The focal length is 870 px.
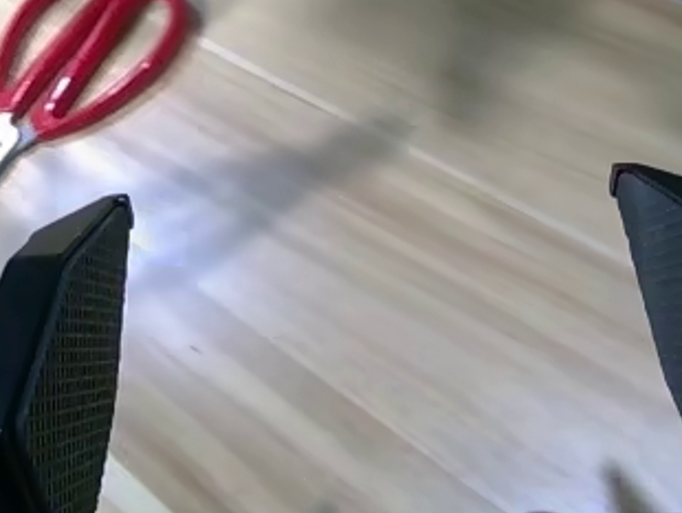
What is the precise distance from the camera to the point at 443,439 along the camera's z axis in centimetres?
26.8

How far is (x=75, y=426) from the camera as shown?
10.0cm

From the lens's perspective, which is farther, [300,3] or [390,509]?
[300,3]

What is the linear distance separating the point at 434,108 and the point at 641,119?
0.240 feet

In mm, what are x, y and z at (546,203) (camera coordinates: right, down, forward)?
(69, -18, 291)

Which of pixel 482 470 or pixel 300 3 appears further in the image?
pixel 300 3

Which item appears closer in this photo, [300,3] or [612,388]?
[612,388]

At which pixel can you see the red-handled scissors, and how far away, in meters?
[84, 51], 0.372 meters

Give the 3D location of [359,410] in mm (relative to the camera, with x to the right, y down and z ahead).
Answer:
(6, 47, 278)

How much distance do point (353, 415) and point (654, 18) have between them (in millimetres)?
181

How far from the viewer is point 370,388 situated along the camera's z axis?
0.919 feet

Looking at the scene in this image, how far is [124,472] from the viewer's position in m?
0.28

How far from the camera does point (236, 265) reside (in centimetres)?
31.1

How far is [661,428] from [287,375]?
11.4 cm

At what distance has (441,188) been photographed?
0.30m

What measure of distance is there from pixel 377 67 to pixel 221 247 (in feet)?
0.31

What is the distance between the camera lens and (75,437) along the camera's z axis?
9.9 cm

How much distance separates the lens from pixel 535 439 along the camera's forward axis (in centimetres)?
26.1
